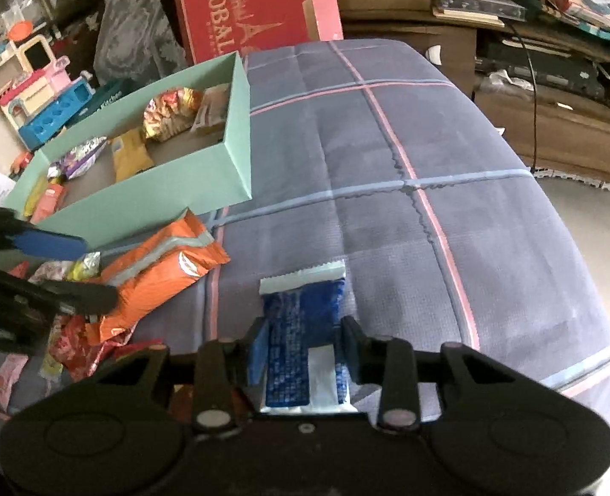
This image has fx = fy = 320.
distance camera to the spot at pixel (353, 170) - 24 cm
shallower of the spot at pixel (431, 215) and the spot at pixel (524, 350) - the spot at pixel (524, 350)
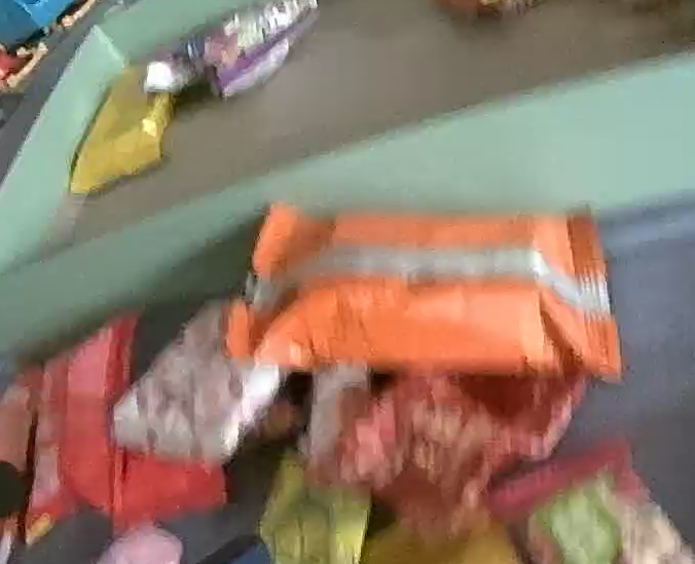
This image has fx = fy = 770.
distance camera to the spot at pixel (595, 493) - 19 cm
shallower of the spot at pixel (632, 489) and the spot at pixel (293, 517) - the spot at pixel (632, 489)
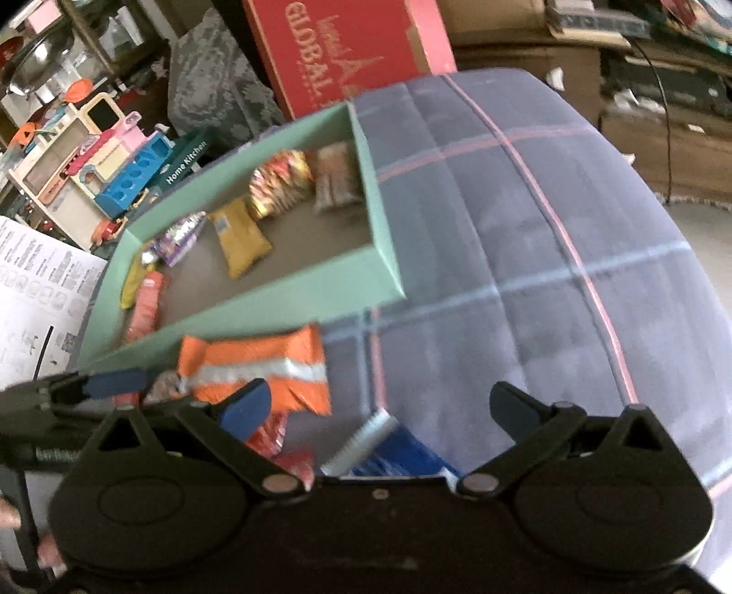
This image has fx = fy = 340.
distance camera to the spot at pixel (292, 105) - 55 cm
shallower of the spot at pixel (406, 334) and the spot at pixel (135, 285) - the spot at pixel (406, 334)
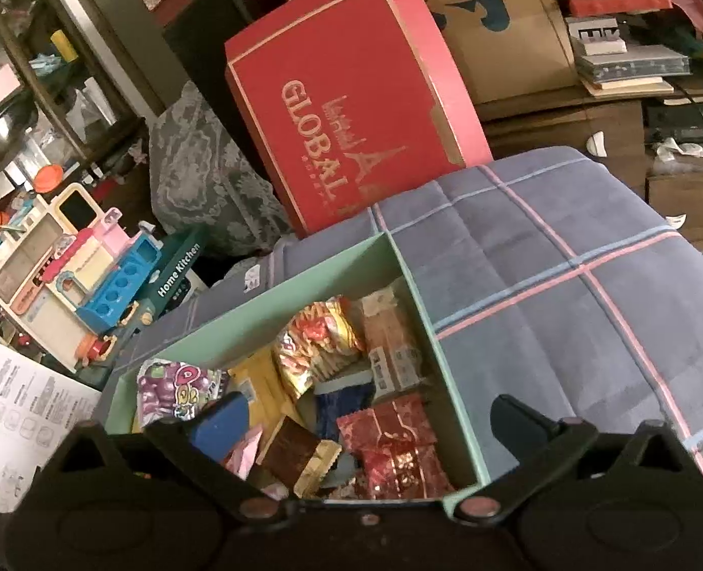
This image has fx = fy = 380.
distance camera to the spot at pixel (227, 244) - 111 cm
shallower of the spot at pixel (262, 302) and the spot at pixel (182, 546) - the spot at pixel (182, 546)
